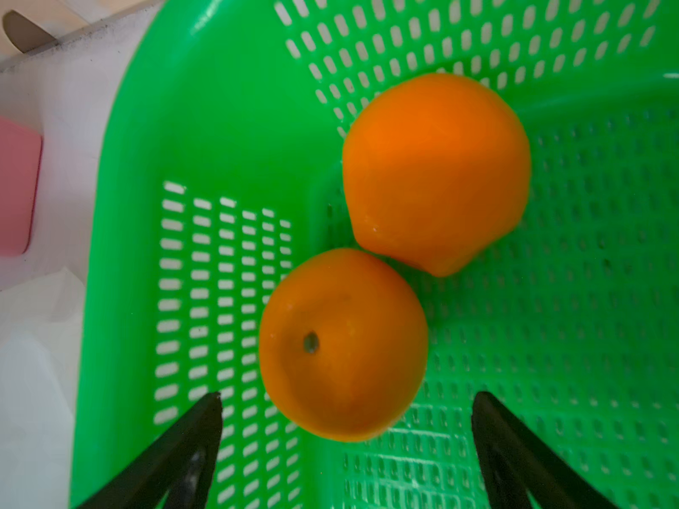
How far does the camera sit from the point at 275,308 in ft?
0.403

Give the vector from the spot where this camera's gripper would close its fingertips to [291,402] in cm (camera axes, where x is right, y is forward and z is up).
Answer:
(-2.1, 1.9, -0.6)

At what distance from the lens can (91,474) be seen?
0.089 m

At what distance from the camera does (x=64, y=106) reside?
1.052 feet

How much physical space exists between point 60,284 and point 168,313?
0.263 metres

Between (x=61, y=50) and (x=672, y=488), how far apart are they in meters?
0.592

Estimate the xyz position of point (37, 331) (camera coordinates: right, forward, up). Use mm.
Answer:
(-294, 283, -70)

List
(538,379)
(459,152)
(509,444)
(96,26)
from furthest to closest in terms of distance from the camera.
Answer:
(96,26) → (538,379) → (459,152) → (509,444)

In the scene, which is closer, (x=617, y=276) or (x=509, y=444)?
(x=509, y=444)

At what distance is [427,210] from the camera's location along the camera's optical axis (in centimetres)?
10.3

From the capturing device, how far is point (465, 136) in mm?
99

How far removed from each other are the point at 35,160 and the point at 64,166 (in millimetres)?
57

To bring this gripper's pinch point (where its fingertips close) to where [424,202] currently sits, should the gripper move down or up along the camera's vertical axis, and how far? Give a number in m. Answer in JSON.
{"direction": "up", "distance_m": 0.067}

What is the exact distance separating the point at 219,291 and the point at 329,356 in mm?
58

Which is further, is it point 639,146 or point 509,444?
point 639,146

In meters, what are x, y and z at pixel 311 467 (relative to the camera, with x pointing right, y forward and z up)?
(-0.015, 0.155, -0.107)

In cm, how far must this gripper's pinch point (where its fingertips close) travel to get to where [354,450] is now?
7.3

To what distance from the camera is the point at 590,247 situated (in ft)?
0.396

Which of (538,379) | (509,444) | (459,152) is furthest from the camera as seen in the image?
(538,379)

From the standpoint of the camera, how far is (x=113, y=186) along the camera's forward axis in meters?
0.102

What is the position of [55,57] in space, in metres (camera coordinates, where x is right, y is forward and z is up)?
(-0.339, 0.341, 0.219)

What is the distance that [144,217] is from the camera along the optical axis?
10.7 centimetres

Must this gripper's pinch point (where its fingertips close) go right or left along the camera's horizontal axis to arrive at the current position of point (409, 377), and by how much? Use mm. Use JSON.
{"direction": "right", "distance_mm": 25}

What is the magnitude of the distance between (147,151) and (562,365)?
186 millimetres

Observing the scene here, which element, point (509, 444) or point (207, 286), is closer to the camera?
point (509, 444)

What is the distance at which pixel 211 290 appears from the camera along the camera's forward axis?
4.98 inches

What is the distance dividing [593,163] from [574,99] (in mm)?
30
